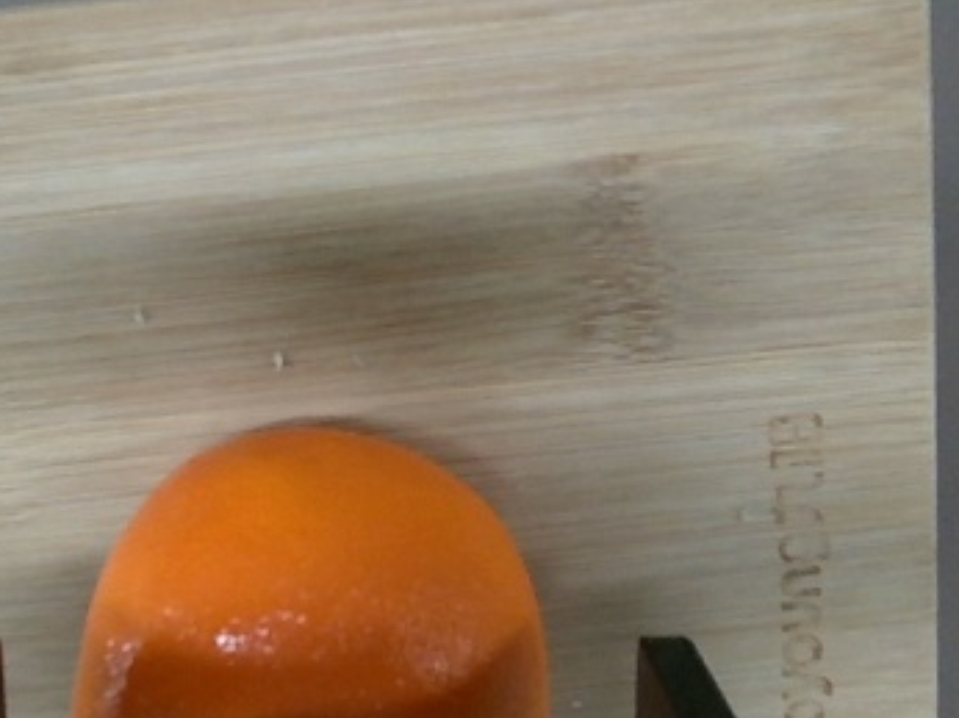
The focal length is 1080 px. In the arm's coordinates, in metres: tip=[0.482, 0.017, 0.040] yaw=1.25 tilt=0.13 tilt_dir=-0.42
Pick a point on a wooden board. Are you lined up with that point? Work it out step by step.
Wooden board: at (328, 217)
Where the gripper would land: (323, 661)
Gap right in the picture ≈ 0.001 m
Gap up in the picture ≈ 0.064 m
Picture right, in the arm's axes = (cos(yaw), sin(yaw)) = (cos(1.25), sin(1.25)) = (0.315, 0.949)
Picture up, in the arm's axes = (-sin(yaw), cos(yaw)) = (-0.949, 0.315)
Move = gap right × picture right + gap up × picture up = 0.001 × (0.315, 0.949) + 0.064 × (-0.949, 0.315) = (-0.060, 0.021) m
New position = tip + move = (0.482, 0.017) + (-0.060, 0.021) = (0.422, 0.038) m
Length of the move = √((-0.060)² + 0.021²) = 0.064 m
Lined up (within 0.02 m)? 0.064 ≥ 0.02, so no
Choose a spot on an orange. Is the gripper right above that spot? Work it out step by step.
Orange: at (311, 666)
Where the gripper would land: (323, 661)
Gap right in the picture ≈ 0.000 m
Gap up in the picture ≈ 0.009 m
Picture right, in the arm's axes = (cos(yaw), sin(yaw)) = (cos(1.25), sin(1.25)) = (0.315, 0.949)
Picture up, in the arm's axes = (-sin(yaw), cos(yaw)) = (-0.949, 0.315)
Move = gap right × picture right + gap up × picture up = 0.000 × (0.315, 0.949) + 0.009 × (-0.949, 0.315) = (-0.009, 0.003) m
New position = tip + move = (0.482, 0.017) + (-0.009, 0.003) = (0.473, 0.020) m
Length of the move = √((-0.009)² + 0.003²) = 0.009 m
Lined up (within 0.02 m)? 0.009 < 0.02, so yes
